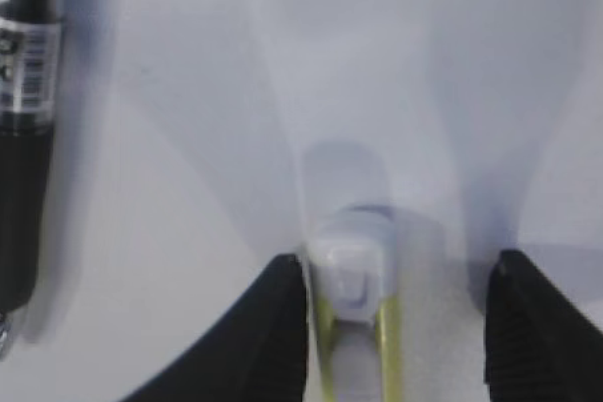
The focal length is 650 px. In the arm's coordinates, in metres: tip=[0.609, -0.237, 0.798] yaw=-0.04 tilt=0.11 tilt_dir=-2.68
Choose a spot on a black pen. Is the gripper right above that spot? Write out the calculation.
Black pen: pixel (17, 92)
Spot straight below the gripper: (392, 271)
Gap right in the picture: about -0.060 m
Gap up in the picture: about 0.036 m
Picture right, in the arm's axes = (cos(yaw), sin(yaw)) = (cos(-0.04), sin(-0.04)) = (0.999, -0.040)
Picture up, in the arm's axes = (-sin(yaw), cos(yaw)) = (0.040, 0.999)
Move = gap right * picture right + gap up * picture up = -0.060 * (0.999, -0.040) + 0.036 * (0.040, 0.999) = (-0.059, 0.038) m
New position = tip + move = (0.609, -0.237) + (-0.059, 0.038) = (0.550, -0.199) m
Length of the move = sqrt((-0.059)^2 + 0.038^2) = 0.070 m
Lined up (within 0.02 m)? 0.070 >= 0.02, so no
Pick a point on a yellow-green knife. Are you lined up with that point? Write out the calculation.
Yellow-green knife: pixel (356, 373)
Spot straight below the gripper: (392, 271)
Gap right in the picture: about -0.005 m
Gap up in the picture: about -0.013 m
Picture right, in the arm's axes = (cos(yaw), sin(yaw)) = (cos(-0.04), sin(-0.04)) = (0.999, -0.040)
Picture up, in the arm's axes = (-sin(yaw), cos(yaw)) = (0.040, 0.999)
Move = gap right * picture right + gap up * picture up = -0.005 * (0.999, -0.040) + (-0.013) * (0.040, 0.999) = (-0.006, -0.013) m
New position = tip + move = (0.609, -0.237) + (-0.006, -0.013) = (0.603, -0.250) m
Length of the move = sqrt((-0.006)^2 + (-0.013)^2) = 0.014 m
Lined up (within 0.02 m)? 0.014 < 0.02, so yes
